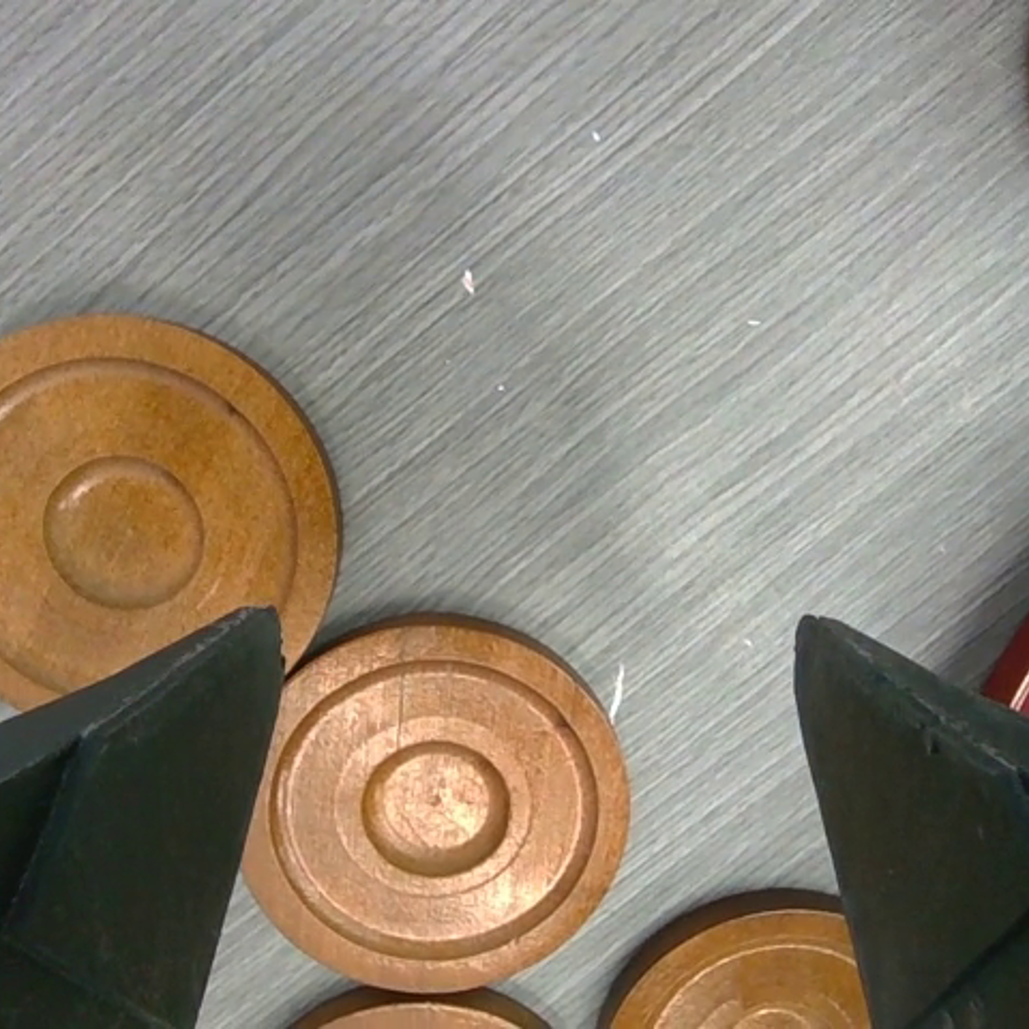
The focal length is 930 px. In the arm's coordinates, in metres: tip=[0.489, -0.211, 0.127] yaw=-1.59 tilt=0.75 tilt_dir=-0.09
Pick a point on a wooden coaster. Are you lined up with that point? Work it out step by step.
Wooden coaster: at (118, 491)
Where the gripper would land, going straight down: (515, 538)
Error right in the picture ≈ -0.101 m
Error up in the picture ≈ 0.015 m
Picture right, in the arm's axes = (cos(yaw), sin(yaw)) = (cos(-1.59), sin(-1.59)) = (-0.019, -1.000)
Picture up, in the arm's axes = (-sin(yaw), cos(yaw)) = (1.000, -0.019)
Move = error right × picture right + error up × picture up = -0.101 × (-0.019, -1.000) + 0.015 × (1.000, -0.019) = (0.017, 0.101) m
Goal = tip + move = (0.489, -0.211) + (0.017, 0.101) = (0.506, -0.110) m
Length of the move = √(0.017² + 0.101²) = 0.102 m
Lined up (within 0.02 m)? 0.102 ≥ 0.02, so no
